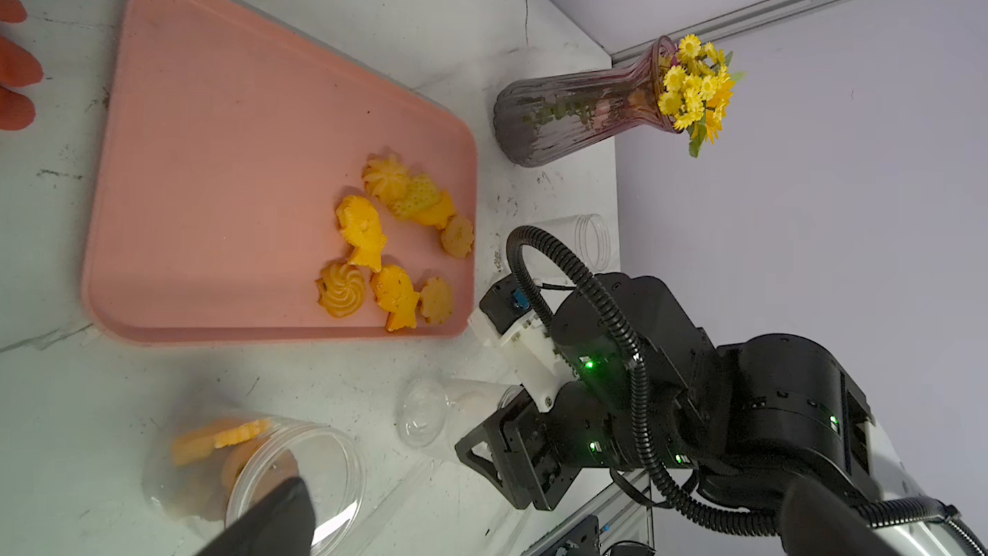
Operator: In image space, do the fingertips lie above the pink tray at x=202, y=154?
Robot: No
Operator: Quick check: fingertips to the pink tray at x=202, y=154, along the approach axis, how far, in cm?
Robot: Roughly 24.1 cm
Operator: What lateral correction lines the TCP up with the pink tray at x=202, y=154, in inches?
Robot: Left: 9.2 in
